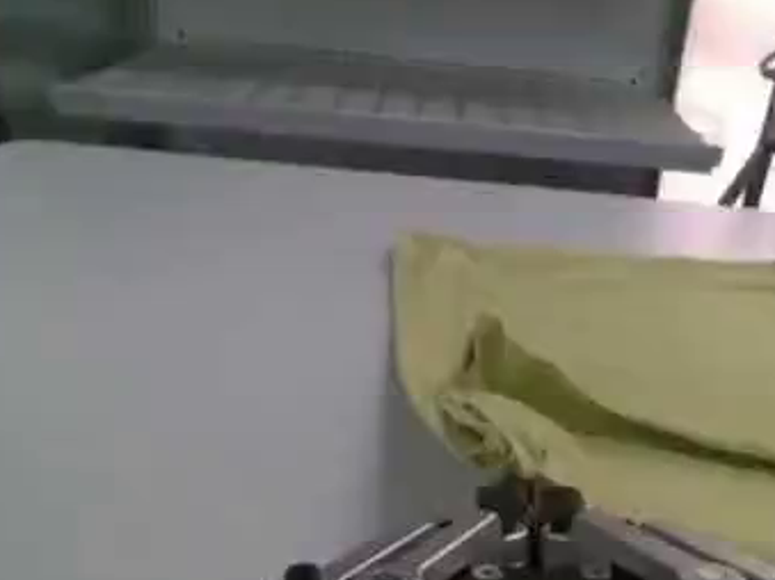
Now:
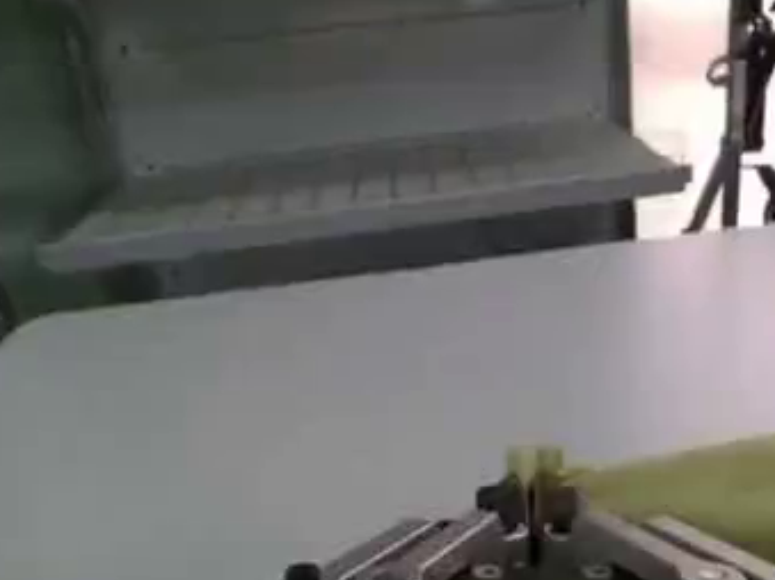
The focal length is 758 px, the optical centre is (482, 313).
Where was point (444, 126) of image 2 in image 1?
[486, 60]
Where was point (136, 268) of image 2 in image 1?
[146, 128]
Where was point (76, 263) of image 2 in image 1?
[85, 112]
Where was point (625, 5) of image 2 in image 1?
out of view
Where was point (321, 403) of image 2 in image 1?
[285, 277]
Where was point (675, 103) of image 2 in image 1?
[720, 89]
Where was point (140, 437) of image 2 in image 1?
[94, 270]
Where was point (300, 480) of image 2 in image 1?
[243, 343]
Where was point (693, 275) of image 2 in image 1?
[696, 242]
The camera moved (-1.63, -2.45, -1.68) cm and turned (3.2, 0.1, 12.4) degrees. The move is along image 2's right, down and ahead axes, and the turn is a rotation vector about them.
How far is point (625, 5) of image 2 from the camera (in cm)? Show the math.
Match in image 1: out of view, so can't triangulate
Depth by eye ≈ 131.1 cm
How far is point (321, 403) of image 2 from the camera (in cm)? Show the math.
Match in image 1: (285, 277)
Lens distortion: small
With the camera's turn undone = (285, 277) rotated by (-3.2, -0.1, -12.4) degrees = (285, 362)
Shift in y = 362 − 403 = -41 px
Pixels from centre = 362 − 313 = 49 px
Depth = (focal length × move down − pixels from centre × move ahead) / shift = (758 × (-2.45) − 49 × (-1.68)) / (-41) = (-1857.1 − (-82.32)) / (-41) = -1774.78 / (-41) = 43.3 cm
